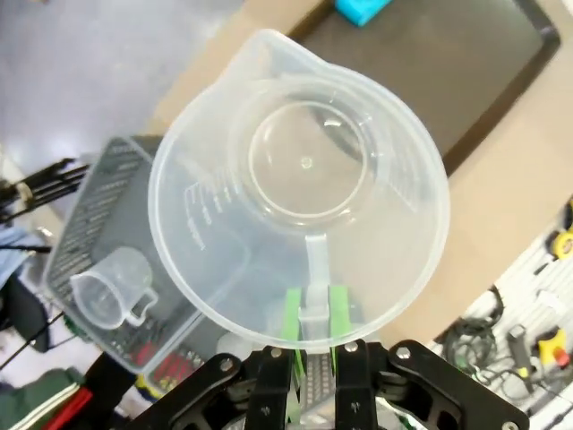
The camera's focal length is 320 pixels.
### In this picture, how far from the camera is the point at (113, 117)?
1.343 m

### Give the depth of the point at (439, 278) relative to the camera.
0.483 m

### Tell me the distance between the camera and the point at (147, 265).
0.506 m

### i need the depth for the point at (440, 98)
0.398 m

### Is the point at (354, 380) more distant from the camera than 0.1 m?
Nope

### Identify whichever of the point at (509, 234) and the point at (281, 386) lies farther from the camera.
The point at (509, 234)

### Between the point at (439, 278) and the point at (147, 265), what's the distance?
0.481 m

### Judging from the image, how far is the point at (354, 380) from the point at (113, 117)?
1.613 m

